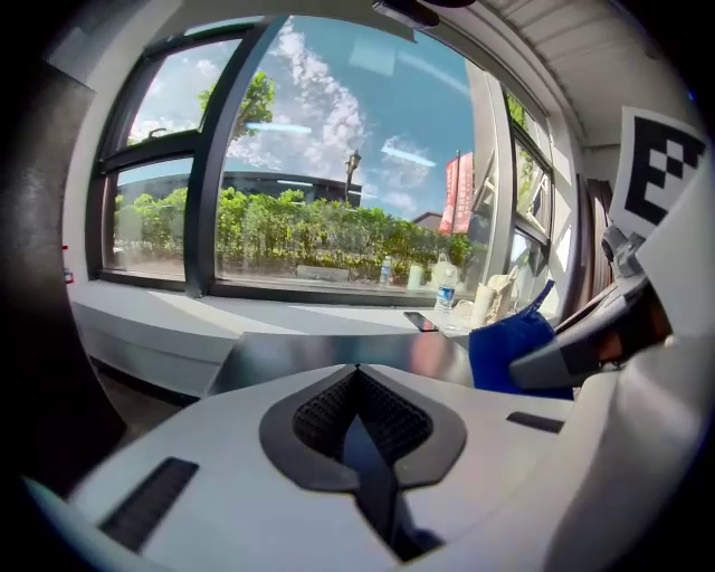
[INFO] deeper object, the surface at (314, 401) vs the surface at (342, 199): surface at (342, 199)
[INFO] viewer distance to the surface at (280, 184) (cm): 63.8
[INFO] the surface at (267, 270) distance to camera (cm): 72.0
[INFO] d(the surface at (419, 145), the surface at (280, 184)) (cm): 74.7
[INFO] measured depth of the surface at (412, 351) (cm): 28.7
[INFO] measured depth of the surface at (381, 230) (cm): 81.0
